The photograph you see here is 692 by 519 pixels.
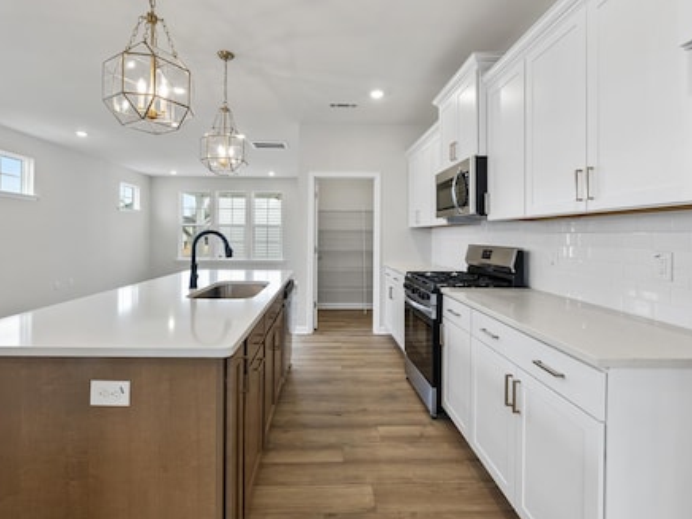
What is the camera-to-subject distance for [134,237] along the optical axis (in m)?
8.50

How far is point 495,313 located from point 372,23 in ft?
6.65

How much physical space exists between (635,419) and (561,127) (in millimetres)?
1294

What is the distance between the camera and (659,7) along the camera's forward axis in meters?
1.31

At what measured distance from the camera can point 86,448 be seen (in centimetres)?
127

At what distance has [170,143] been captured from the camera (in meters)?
5.94

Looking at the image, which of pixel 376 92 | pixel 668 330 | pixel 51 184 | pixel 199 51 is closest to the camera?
pixel 668 330

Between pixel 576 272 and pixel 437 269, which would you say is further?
pixel 437 269

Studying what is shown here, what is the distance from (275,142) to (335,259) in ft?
7.90

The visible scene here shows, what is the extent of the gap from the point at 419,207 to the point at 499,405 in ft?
9.54

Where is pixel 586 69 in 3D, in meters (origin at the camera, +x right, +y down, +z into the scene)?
(1.02, -0.82, 1.68)

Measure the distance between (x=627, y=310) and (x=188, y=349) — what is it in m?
1.87

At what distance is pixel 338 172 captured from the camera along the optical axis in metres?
4.99

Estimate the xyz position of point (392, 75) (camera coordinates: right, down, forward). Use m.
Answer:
(0.41, -1.64, 3.43)

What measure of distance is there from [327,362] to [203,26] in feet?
10.1

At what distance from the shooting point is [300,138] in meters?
4.93

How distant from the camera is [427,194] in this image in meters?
4.14

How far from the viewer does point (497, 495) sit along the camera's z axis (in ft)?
6.69

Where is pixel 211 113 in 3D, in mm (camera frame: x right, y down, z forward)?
(-1602, -1744, 4515)

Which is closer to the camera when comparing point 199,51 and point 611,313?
point 611,313

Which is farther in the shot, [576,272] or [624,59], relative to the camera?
[576,272]

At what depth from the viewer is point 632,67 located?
143 centimetres

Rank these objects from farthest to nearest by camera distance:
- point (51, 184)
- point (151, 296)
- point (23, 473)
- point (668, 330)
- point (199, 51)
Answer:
point (51, 184) → point (199, 51) → point (151, 296) → point (668, 330) → point (23, 473)
